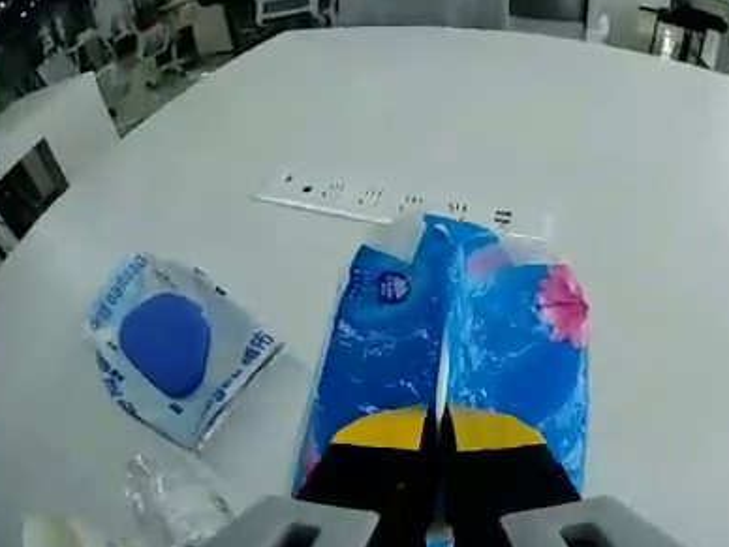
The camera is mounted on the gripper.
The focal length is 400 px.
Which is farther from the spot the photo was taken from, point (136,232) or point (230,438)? Point (136,232).
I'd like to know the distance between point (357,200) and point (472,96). 26.2 cm.
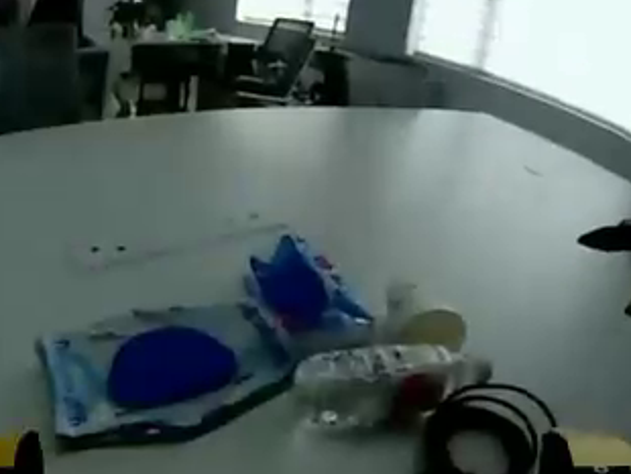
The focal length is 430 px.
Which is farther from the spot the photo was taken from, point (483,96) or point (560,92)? Point (483,96).
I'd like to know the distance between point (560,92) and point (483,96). 47.6 cm.
